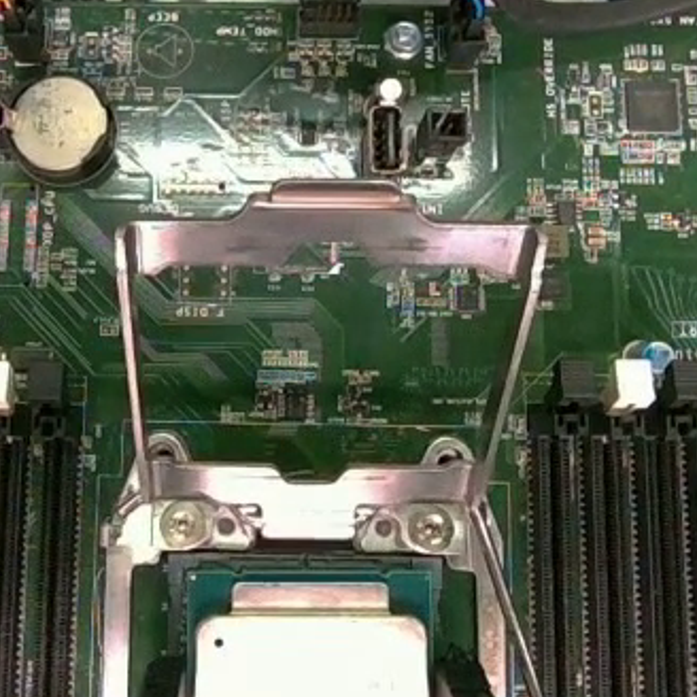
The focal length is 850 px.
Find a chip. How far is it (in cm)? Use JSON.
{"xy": [651, 98], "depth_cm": 17.5}
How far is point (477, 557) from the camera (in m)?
0.16
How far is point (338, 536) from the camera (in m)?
0.16
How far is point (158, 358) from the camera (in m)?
0.17
